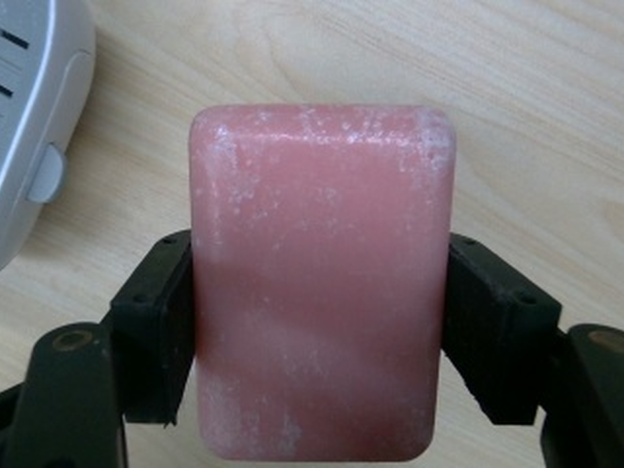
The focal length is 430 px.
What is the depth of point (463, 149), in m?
0.17
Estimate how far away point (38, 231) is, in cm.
18.5
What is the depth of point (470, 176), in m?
0.17
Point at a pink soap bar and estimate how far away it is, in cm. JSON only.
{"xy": [320, 180], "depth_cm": 7.8}
